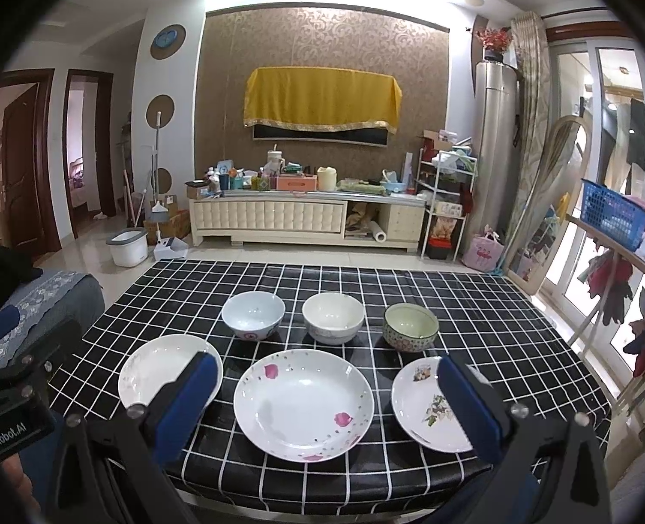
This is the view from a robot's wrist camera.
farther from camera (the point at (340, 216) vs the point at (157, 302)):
point at (340, 216)
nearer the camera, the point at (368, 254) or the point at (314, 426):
point at (314, 426)
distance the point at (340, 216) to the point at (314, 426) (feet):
5
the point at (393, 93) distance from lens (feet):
5
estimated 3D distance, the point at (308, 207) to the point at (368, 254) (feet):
2
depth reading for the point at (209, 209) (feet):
6
